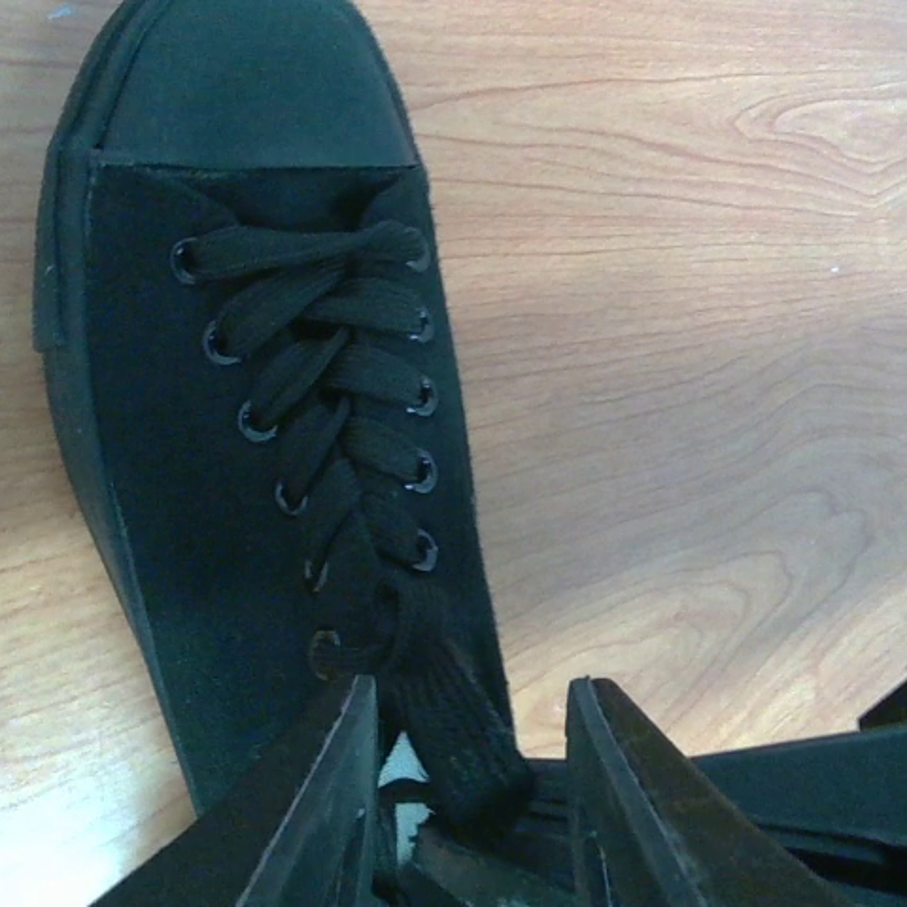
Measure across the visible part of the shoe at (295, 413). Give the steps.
Physical span ≈ 8.4 cm
Endpoints: (63, 454), (458, 385)
Span in pixels = √((458 − 63)² + (454 − 385)²) = 401 px
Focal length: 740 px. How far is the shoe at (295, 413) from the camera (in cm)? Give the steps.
Depth = focal length × physical span / span in pixels = 740 × 8.4 / 401 = 15.5 cm
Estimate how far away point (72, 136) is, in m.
0.141
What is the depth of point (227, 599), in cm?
14.4
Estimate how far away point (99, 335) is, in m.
0.141
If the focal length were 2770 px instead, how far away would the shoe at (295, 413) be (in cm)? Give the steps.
Depth = focal length × physical span / span in pixels = 2770 × 8.4 / 401 = 58.0 cm
